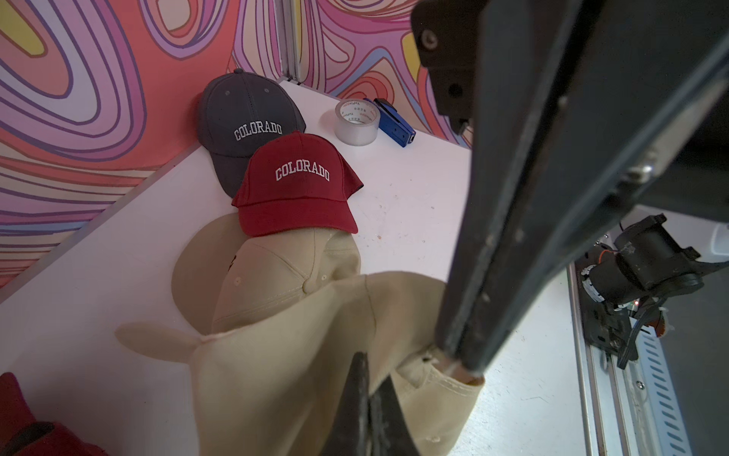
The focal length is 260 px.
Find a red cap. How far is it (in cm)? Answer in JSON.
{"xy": [300, 185], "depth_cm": 36.0}
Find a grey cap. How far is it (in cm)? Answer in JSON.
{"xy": [244, 118], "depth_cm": 42.7}
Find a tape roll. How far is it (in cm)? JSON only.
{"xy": [355, 122], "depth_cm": 56.8}
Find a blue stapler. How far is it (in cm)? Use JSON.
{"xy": [394, 122], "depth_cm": 57.2}
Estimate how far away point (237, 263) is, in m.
0.280
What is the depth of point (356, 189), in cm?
46.8
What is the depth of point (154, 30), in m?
0.393
